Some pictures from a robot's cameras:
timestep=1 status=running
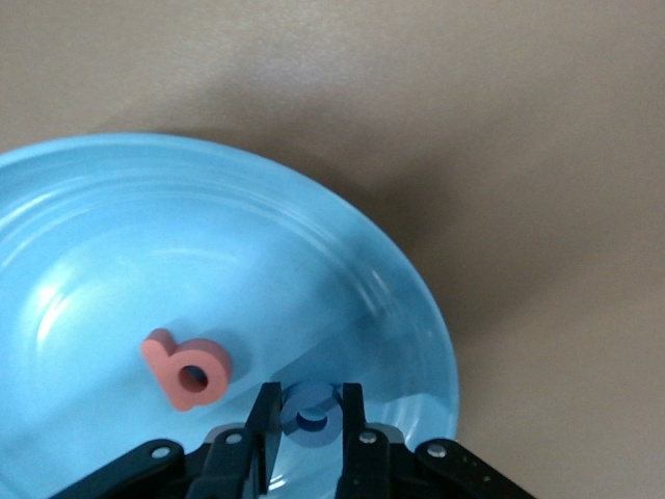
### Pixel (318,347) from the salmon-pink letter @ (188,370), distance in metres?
0.050m

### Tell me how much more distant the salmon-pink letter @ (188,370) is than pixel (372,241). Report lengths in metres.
Around 0.030m, I think.

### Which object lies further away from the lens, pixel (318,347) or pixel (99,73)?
Farther: pixel (318,347)

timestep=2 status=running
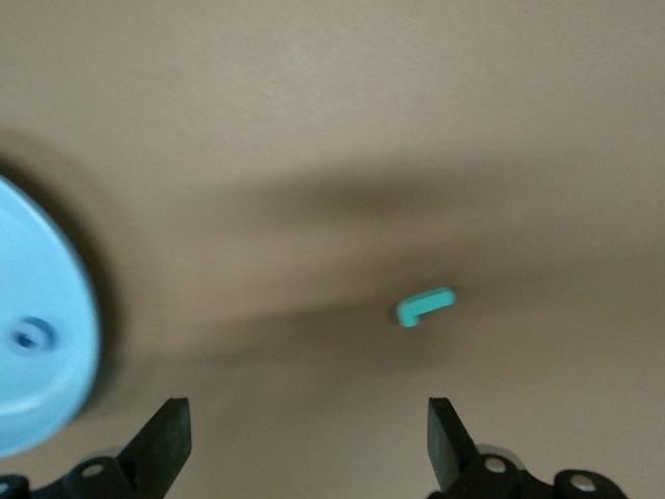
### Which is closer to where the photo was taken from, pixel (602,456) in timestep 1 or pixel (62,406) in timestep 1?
Pixel (62,406) in timestep 1 is closer to the camera.

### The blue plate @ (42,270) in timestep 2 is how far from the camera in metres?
It's about 0.232m away.

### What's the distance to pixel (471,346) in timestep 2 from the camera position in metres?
The camera is 0.249m from pixel (471,346) in timestep 2.

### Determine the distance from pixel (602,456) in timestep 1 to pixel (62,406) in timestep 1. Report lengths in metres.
It's about 0.232m.

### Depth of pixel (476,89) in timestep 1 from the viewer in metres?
Close to 0.131m.

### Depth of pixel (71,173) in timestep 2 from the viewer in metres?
I'd estimate 0.221m.

